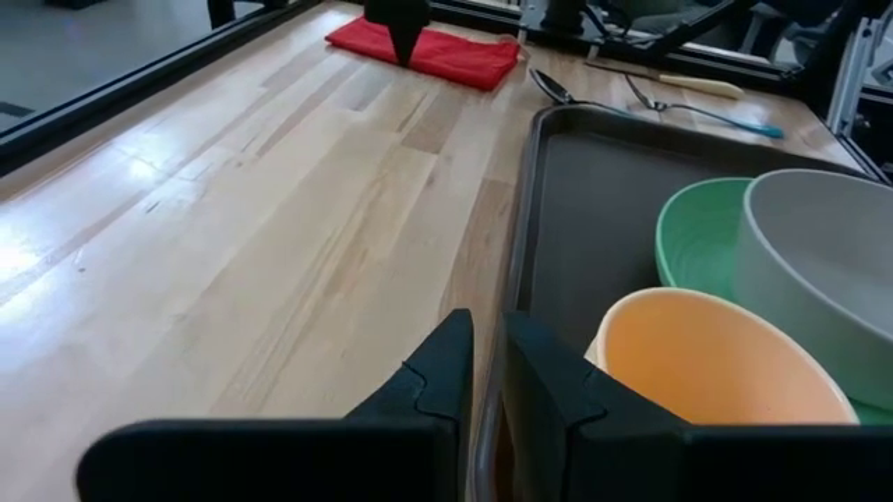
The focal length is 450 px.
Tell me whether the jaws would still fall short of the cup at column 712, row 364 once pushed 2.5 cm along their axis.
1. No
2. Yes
2.
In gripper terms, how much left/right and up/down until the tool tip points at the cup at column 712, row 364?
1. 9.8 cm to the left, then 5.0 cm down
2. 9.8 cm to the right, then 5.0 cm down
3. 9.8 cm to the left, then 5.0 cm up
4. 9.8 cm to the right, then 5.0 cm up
2.
